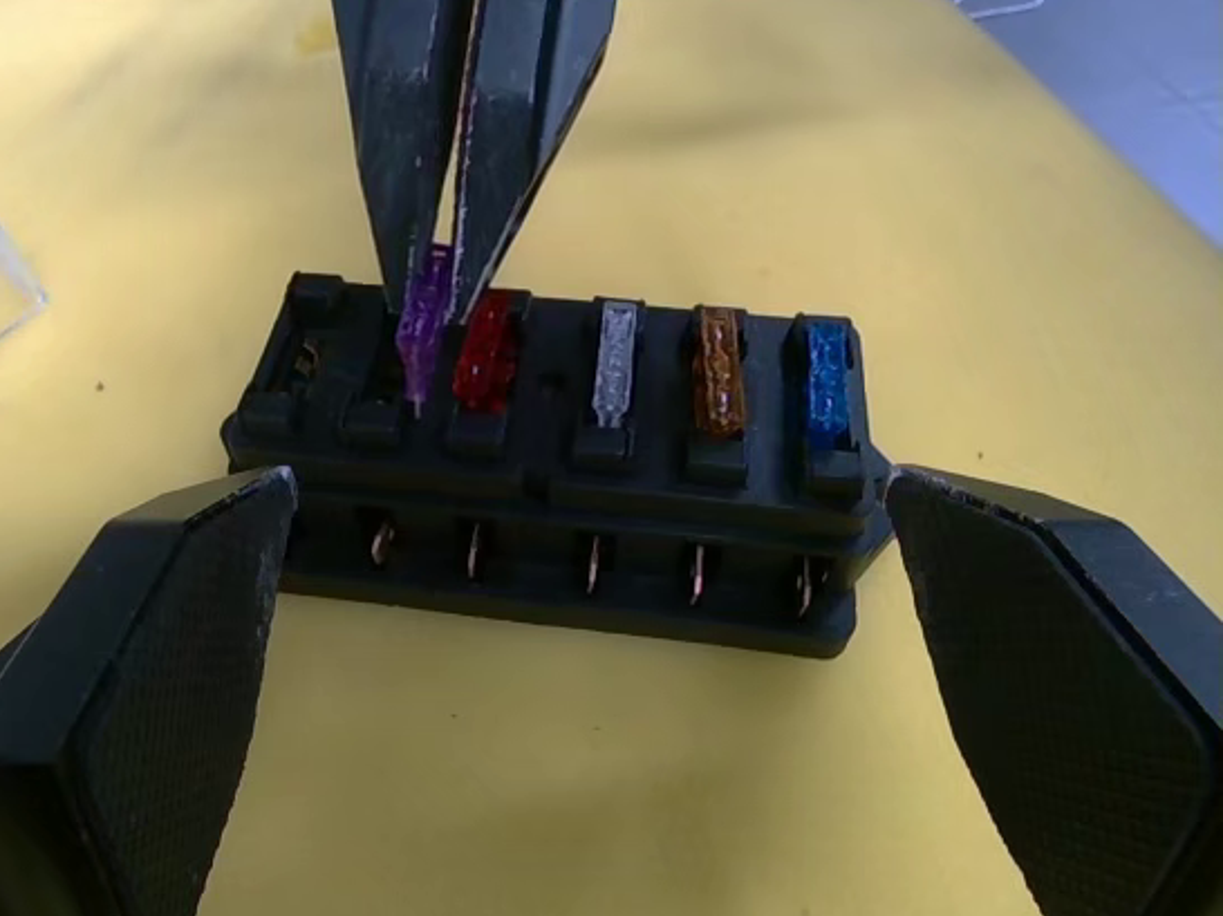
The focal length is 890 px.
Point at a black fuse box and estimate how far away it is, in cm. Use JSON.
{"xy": [529, 511], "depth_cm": 12.4}
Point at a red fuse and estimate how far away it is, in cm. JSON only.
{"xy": [484, 377], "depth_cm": 12.4}
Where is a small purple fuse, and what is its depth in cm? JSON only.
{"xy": [428, 287], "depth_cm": 11.8}
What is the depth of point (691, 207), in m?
0.19
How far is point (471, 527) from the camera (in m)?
0.13
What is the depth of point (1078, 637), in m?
0.07
